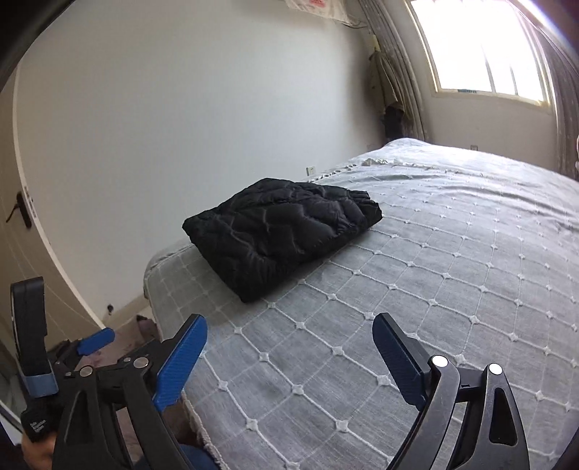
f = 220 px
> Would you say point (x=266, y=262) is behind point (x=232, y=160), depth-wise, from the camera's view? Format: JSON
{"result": false}
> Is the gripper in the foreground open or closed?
The gripper is open.
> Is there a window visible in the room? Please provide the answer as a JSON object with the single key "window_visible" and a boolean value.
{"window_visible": true}
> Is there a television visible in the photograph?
No, there is no television visible in the photograph.
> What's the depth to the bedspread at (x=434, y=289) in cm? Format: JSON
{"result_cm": 27.6}
